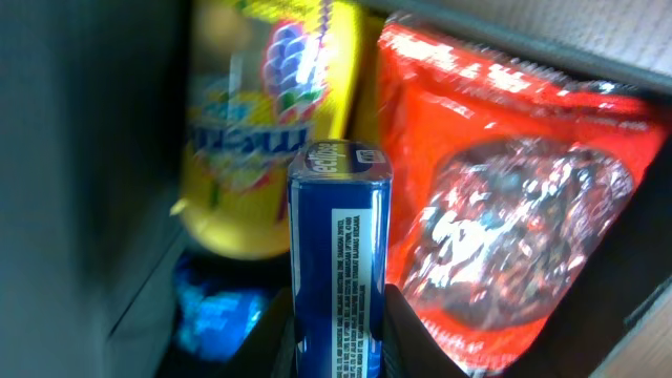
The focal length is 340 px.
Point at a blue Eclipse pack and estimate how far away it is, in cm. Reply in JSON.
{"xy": [339, 188], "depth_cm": 6.2}
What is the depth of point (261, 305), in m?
0.171
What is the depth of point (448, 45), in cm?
9.7
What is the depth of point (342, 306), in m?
0.070
